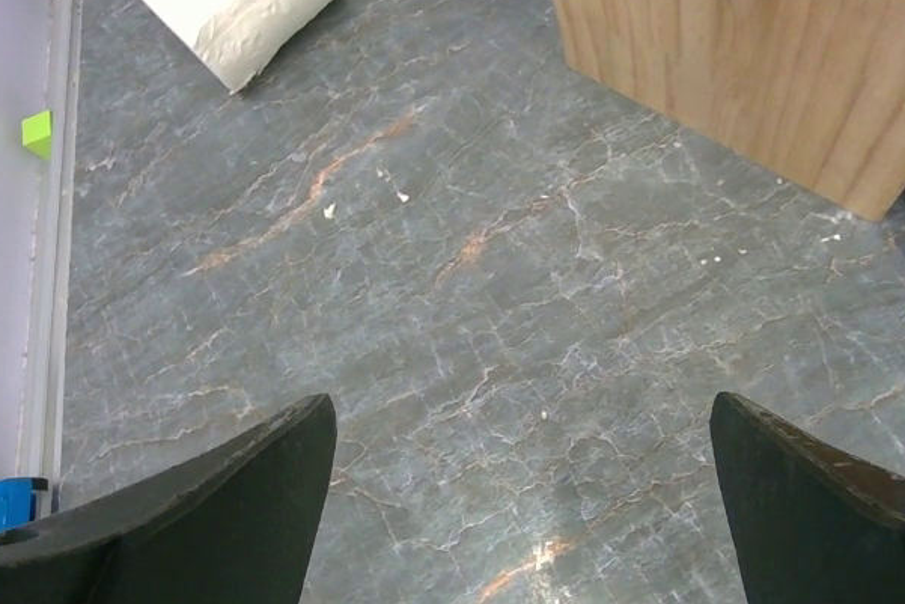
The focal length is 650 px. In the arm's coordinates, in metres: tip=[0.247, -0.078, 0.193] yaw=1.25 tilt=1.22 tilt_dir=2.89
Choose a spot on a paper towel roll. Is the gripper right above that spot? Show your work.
Paper towel roll: at (235, 11)
Where the gripper would land: (598, 488)
Error right in the image: about -0.193 m
Error up in the image: about 0.267 m
Image right, in the arm's axes = (cos(yaw), sin(yaw)) = (cos(1.25), sin(1.25)) = (0.315, 0.949)
Image up, in the arm's axes = (-sin(yaw), cos(yaw)) = (-0.949, 0.315)
Move = error right * image right + error up * image up = -0.193 * (0.315, 0.949) + 0.267 * (-0.949, 0.315) = (-0.314, -0.099) m
Goal = tip + move = (0.247, -0.078) + (-0.314, -0.099) = (-0.067, -0.177) m
Length of the move = sqrt((-0.314)^2 + (-0.099)^2) = 0.329 m
Lined up (within 0.02 m)? 0.329 >= 0.02, so no
